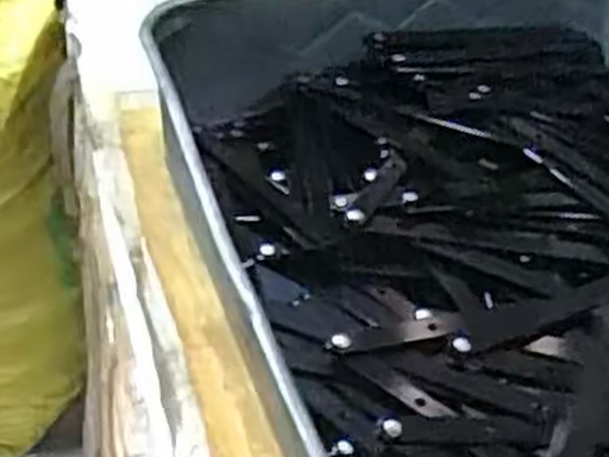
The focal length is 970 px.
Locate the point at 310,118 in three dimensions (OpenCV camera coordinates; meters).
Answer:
(0.006, -0.085, 0.774)

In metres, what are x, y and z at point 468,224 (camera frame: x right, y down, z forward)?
(0.113, -0.002, 0.664)

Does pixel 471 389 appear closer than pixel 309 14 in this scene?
Yes

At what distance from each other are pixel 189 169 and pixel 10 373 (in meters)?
0.994

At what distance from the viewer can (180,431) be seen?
2.046 ft

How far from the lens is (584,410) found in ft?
1.915

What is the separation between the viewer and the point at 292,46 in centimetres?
76.1

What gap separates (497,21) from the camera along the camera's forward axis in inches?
31.15

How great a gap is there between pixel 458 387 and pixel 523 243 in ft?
0.413

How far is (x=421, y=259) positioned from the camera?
25.60 inches

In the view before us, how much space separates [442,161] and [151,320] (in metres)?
0.238

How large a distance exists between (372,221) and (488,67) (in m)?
0.206

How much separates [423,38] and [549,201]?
0.598 ft

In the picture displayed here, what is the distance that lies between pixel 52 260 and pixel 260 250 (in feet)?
2.574

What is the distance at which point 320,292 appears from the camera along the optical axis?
0.651 metres

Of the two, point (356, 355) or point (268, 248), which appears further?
point (268, 248)

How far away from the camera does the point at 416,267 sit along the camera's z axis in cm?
64.8

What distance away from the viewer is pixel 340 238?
663mm

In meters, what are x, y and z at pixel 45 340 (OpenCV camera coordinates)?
(-0.389, 0.170, 1.457)

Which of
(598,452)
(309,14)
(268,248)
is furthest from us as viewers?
(309,14)

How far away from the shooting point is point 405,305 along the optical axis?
62.9 centimetres

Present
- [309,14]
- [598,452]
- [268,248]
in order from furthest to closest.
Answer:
1. [309,14]
2. [268,248]
3. [598,452]

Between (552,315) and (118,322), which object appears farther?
(118,322)
